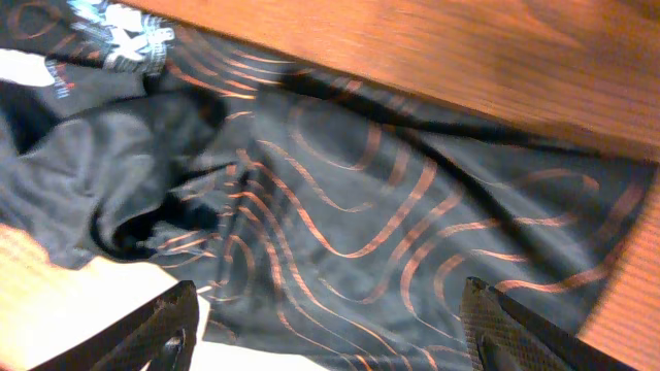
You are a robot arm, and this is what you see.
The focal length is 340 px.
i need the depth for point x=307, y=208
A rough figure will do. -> 20 centimeters.
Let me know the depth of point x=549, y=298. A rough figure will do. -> 18 centimeters.
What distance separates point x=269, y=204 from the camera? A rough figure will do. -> 20 centimeters.
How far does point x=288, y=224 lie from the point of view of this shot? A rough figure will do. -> 20 centimeters.
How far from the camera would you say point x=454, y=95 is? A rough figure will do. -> 17 centimeters.
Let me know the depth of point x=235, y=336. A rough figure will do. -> 23 centimeters.
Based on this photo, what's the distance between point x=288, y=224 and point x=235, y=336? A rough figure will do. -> 9 centimeters.
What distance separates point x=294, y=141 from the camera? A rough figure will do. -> 18 centimeters.
